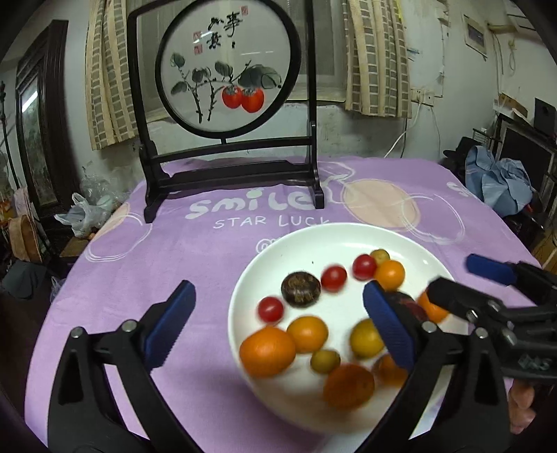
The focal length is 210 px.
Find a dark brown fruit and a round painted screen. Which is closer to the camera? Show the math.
Dark brown fruit: at (300, 289), depth ≈ 21.3 cm
Round painted screen: at (228, 69), depth ≈ 29.2 cm
Comparison: 21.3 < 29.2
Closer to the camera: dark brown fruit
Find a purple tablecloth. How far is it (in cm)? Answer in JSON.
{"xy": [181, 250], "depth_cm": 29.8}
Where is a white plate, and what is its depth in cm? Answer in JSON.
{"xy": [275, 259], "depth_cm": 25.5}
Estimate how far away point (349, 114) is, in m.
0.918
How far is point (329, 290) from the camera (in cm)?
22.4
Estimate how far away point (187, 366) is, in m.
0.163
